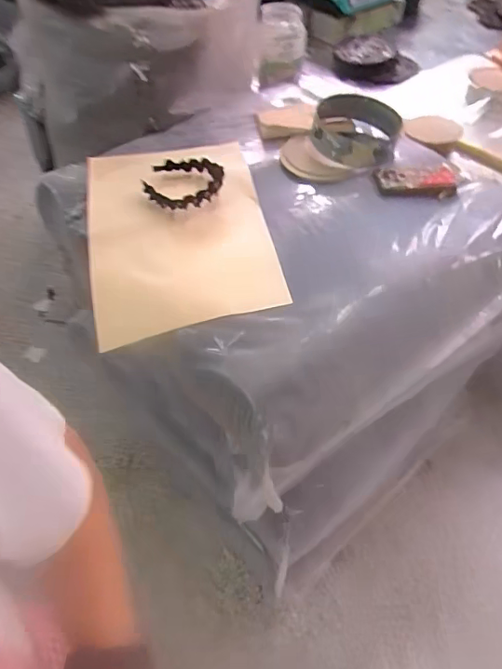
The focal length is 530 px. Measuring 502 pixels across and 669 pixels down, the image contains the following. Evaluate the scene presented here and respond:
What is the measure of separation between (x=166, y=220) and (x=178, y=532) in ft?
2.655

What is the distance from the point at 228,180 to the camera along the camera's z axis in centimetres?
100.6

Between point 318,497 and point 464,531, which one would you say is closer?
point 318,497

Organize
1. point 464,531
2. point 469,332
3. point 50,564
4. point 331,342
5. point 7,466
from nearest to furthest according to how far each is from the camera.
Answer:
point 7,466 → point 50,564 → point 331,342 → point 469,332 → point 464,531

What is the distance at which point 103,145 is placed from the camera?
1250 mm

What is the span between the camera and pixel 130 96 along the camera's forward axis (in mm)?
1180

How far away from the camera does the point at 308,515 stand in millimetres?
1052

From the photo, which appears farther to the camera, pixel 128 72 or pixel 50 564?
pixel 128 72

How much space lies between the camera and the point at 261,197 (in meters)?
1.015

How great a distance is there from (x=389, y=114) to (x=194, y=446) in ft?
2.614

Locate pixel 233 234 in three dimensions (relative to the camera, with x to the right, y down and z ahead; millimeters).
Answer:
(-31, -177, 936)

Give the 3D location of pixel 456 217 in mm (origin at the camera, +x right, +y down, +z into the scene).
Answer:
(382, -219, 979)

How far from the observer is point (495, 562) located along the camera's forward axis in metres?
1.328

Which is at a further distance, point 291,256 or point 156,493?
point 156,493

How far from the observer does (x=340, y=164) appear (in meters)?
1.030

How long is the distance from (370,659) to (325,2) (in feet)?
5.940

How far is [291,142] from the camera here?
106.5 cm

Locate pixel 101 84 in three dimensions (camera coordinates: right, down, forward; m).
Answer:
(-0.335, -0.560, 1.167)

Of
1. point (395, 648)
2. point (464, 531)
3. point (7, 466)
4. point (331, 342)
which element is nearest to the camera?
point (7, 466)

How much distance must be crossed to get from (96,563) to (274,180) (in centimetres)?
82.0

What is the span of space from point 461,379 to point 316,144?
24.88 inches

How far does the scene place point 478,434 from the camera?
1.465 metres

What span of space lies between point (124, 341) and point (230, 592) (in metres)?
0.736
